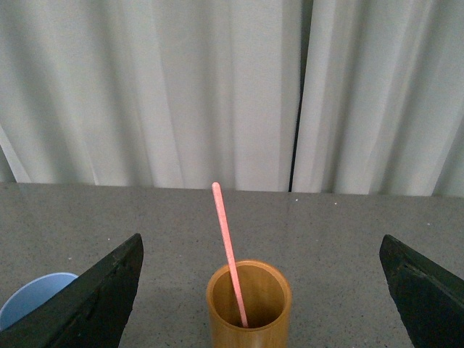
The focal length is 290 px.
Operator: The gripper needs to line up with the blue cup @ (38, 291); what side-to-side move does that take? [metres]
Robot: 0.219m left
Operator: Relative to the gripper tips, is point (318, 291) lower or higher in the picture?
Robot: Lower
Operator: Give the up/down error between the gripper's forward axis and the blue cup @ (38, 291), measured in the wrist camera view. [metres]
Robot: 0.192m down
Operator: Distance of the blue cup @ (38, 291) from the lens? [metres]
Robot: About 0.309m
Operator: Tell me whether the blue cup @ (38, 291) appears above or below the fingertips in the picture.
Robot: Below
